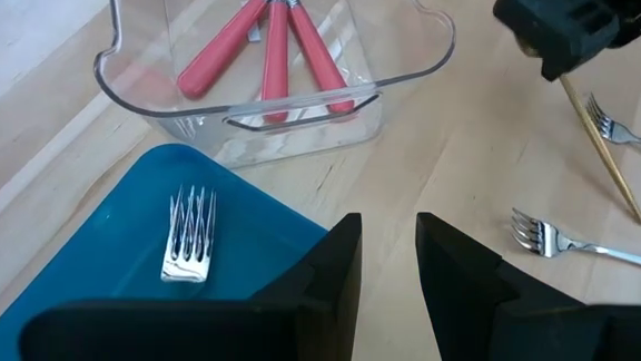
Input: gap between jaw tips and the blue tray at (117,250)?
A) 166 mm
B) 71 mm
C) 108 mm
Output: A) 166 mm
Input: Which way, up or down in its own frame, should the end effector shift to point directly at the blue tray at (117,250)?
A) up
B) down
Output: B) down
